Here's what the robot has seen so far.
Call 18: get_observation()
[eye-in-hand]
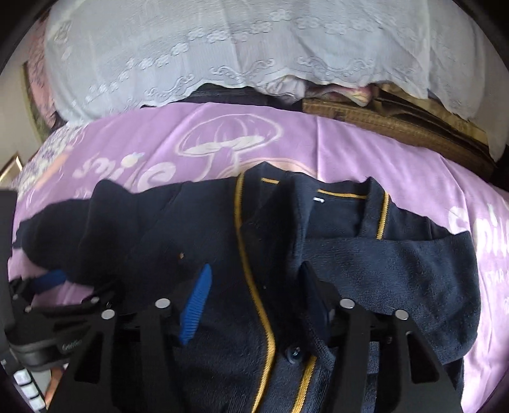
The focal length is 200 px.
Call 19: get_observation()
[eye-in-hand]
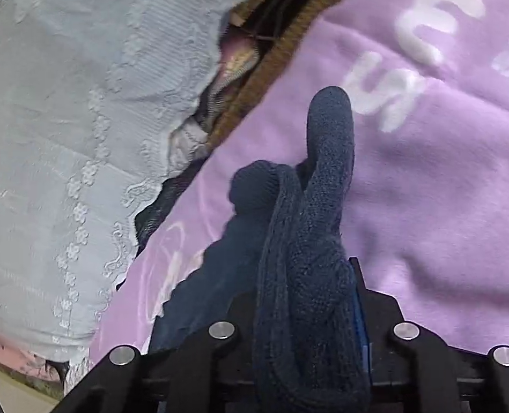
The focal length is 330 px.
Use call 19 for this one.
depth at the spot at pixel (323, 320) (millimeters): 91
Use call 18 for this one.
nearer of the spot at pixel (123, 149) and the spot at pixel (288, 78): spot at pixel (123, 149)
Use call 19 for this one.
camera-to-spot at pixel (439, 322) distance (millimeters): 104
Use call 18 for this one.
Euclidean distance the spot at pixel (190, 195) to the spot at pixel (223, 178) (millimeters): 42
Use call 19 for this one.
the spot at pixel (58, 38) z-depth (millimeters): 459
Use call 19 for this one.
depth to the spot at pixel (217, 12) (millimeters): 421
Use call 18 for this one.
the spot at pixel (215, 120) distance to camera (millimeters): 307
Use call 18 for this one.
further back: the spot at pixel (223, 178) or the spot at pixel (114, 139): spot at pixel (114, 139)
